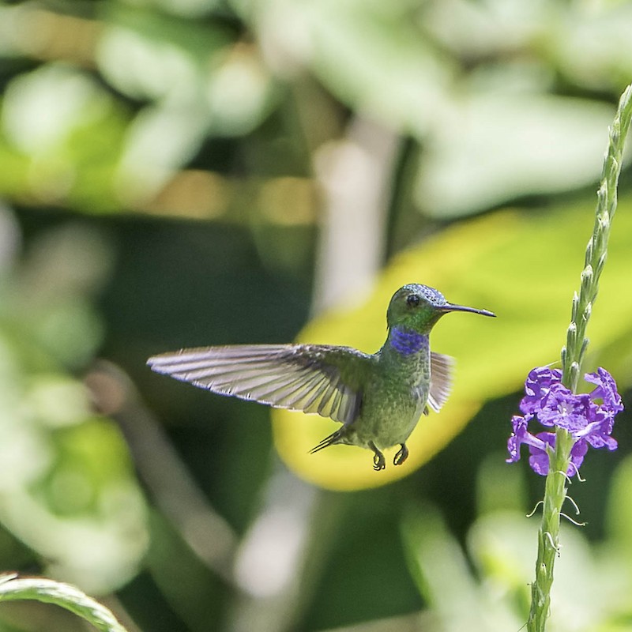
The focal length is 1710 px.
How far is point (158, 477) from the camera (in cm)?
78.0
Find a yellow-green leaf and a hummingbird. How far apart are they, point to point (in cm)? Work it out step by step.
Yellow-green leaf: at (527, 303), depth ~ 53.9 cm
Hummingbird: at (340, 374), depth ~ 41.9 cm
Gap in the image plane ~ 5.3 cm
Depth gap = 53.9 - 41.9 = 12.0 cm
Distance = sqrt(gap in the image plane**2 + depth gap**2) = sqrt(5.3**2 + 12.0**2) = 13.1 cm
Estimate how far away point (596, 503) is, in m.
0.77
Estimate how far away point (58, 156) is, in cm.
69.9
